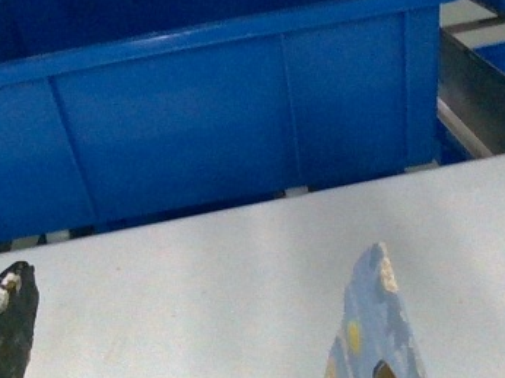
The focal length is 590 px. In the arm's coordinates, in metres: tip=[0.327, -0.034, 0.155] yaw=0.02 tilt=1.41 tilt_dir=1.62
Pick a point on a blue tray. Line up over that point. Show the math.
Blue tray: at (257, 67)
Going straight down, the gripper lands: below the image
Offset right in the image ≈ -0.016 m
Offset up in the image ≈ 0.338 m
Image right, in the arm's axes = (cos(yaw), sin(yaw)) = (cos(0.02), sin(0.02)) = (1.000, 0.020)
Image up, in the arm's axes = (-sin(yaw), cos(yaw)) = (-0.020, 1.000)
Move = offset right * image right + offset up * image up = -0.016 * (1.000, 0.020) + 0.338 * (-0.020, 1.000) = (-0.023, 0.338) m
Goal = tip + move = (0.327, -0.034) + (-0.023, 0.338) = (0.304, 0.304) m
Distance to move = sqrt((-0.023)^2 + 0.338^2) = 0.339 m
Lined up already (within 0.02 m)? 0.339 >= 0.02, so no
